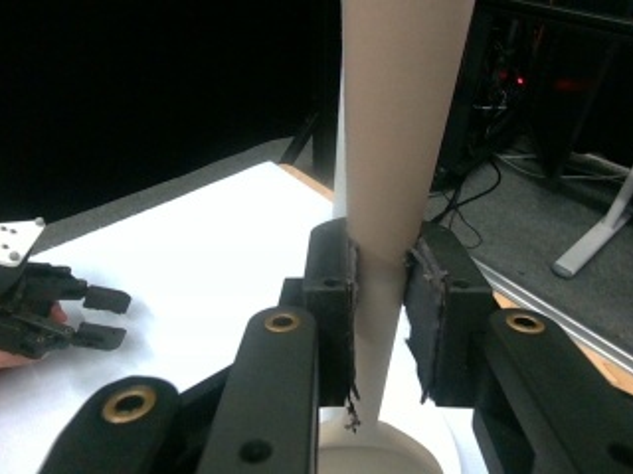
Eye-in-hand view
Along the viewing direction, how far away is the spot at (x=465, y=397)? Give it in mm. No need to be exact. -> The spot at (x=465, y=397) appears at a camera distance of 81 millimeters.
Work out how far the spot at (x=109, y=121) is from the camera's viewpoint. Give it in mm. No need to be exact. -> The spot at (x=109, y=121) sits 1283 millimeters from the camera.
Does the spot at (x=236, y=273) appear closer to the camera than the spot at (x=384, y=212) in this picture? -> nope
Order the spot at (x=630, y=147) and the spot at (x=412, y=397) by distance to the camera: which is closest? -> Of the spot at (x=630, y=147) and the spot at (x=412, y=397), the one in front from the camera's view is the spot at (x=412, y=397).
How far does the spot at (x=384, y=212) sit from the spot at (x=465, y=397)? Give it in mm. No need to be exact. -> The actual distance between the spot at (x=465, y=397) and the spot at (x=384, y=212) is close to 39 millimeters.
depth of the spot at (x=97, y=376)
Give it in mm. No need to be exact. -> Measured from the camera, the spot at (x=97, y=376) is 417 millimeters away.
